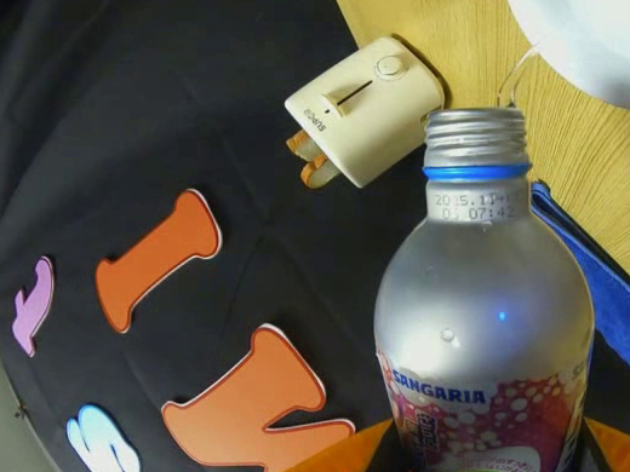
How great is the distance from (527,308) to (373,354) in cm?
45.3

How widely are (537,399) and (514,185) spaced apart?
61 millimetres

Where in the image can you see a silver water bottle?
[482, 312]

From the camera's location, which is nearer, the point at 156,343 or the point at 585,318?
the point at 585,318

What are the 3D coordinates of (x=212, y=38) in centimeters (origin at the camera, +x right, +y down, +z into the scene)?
(-22.0, -37.3, 57.8)

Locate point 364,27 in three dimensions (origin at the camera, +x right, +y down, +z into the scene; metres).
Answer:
(0.032, -0.323, 0.465)

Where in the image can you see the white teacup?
(607,12)

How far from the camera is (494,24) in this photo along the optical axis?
0.727 feet

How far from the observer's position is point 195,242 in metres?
0.610

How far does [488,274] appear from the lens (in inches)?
3.14

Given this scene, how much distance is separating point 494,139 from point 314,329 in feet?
1.624

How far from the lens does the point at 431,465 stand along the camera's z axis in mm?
95

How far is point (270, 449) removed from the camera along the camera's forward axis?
49.8 cm

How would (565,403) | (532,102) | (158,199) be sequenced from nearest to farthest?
(565,403), (532,102), (158,199)

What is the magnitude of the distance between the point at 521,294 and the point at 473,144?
4.2 centimetres

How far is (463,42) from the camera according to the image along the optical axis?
281 millimetres

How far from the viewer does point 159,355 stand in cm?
62.9

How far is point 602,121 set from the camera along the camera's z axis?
7.33 inches

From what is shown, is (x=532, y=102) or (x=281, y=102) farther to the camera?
(x=281, y=102)
